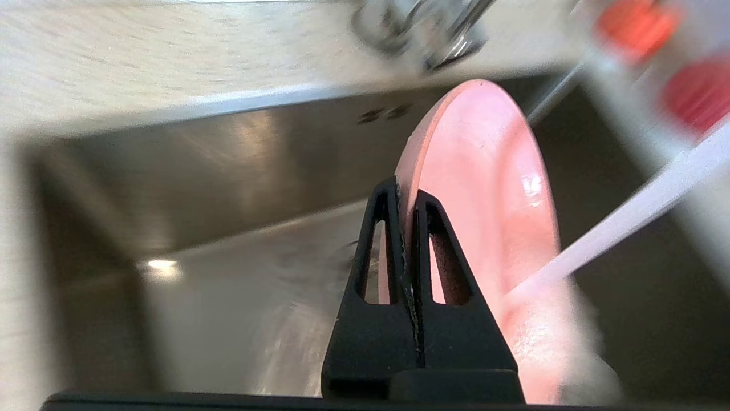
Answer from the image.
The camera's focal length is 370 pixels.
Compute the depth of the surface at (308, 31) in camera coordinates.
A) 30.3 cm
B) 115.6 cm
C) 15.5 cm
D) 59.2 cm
A
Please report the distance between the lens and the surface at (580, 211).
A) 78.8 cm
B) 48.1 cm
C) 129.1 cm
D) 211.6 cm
B
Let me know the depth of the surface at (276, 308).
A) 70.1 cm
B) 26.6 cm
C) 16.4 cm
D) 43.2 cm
D
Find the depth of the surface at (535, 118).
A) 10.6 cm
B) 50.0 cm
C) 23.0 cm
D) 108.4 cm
B
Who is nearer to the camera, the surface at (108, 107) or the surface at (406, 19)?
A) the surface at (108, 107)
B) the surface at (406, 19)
A
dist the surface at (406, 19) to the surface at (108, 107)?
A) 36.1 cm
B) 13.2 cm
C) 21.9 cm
C
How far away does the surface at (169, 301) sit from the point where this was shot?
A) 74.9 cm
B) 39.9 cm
B
